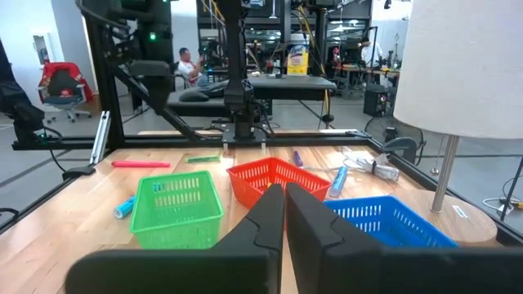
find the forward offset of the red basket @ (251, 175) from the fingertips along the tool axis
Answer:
0.356 m
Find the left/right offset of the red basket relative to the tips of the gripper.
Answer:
left 0.025 m
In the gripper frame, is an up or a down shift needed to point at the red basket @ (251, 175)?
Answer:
down
